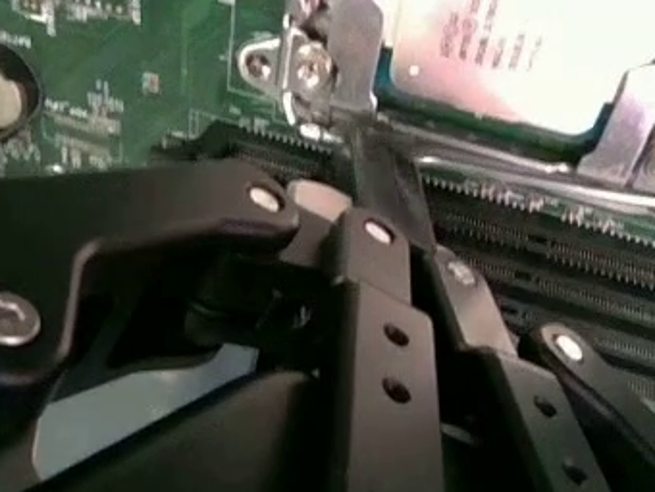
Check the photo: how much farther is the spot at pixel column 430, row 130 than the spot at pixel column 603, row 367?
[A] 1.4 centimeters
[B] 2.6 centimeters
[C] 9.2 centimeters
[D] 4.9 centimeters
[B] 2.6 centimeters
What's the 3D distance the spot at pixel column 220, row 402 to the spot at pixel column 603, row 367?
[A] 11.4 centimeters
[B] 2.6 centimeters
[C] 7.0 centimeters
[D] 4.3 centimeters
[C] 7.0 centimeters
The spot at pixel column 74, row 209 is how far from the camera?
[A] 19.2 centimeters
[B] 40.2 centimeters
[C] 9.2 centimeters
[C] 9.2 centimeters
Camera distance of the spot at pixel column 532, row 14?
[A] 12.9 centimeters
[B] 23.3 centimeters
[A] 12.9 centimeters
Kindly provide the distance between the spot at pixel column 430, row 130 and the spot at pixel column 465, row 157.
0.9 centimeters
How far off is the spot at pixel column 282, row 91 from whoever took this picture?
[A] 29.5 centimeters
[B] 4.3 centimeters
[C] 8.2 centimeters
[D] 15.6 centimeters
[D] 15.6 centimeters
Camera-to-spot at pixel column 220, row 402 range?
[A] 4.9 centimeters
[B] 23.9 centimeters
[C] 8.3 centimeters
[D] 14.1 centimeters
[C] 8.3 centimeters
How far away from the viewer does the spot at pixel column 465, row 157 sit?
[A] 22.9 centimeters
[B] 15.4 centimeters
[B] 15.4 centimeters
